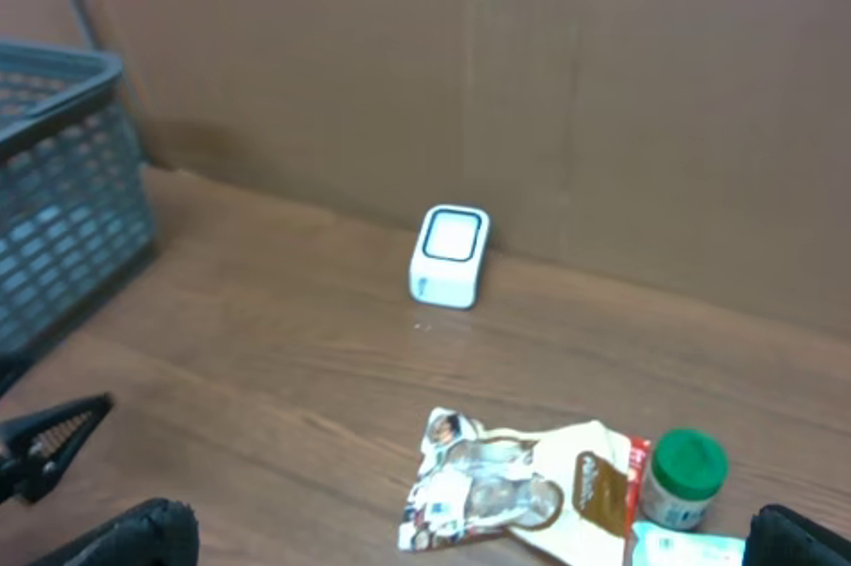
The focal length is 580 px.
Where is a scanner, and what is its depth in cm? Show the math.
Location: (450, 255)
Edges: (438, 306), (458, 206)
Size in the image = √((458 − 438)² + (306 − 206)²) = 102 px
Actual size ≈ 14.1 cm
Distance from the camera = focal length × actual size / size in the image = 580 × 14.1 / 102 = 80.2 cm
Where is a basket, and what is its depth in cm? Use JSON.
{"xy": [11, 180], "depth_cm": 62.1}
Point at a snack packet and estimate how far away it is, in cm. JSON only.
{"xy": [522, 498], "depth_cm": 54.3}
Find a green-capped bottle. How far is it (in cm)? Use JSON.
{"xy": [687, 473], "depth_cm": 50.8}
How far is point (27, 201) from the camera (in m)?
0.645
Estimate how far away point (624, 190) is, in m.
0.744
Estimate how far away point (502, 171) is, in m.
0.804
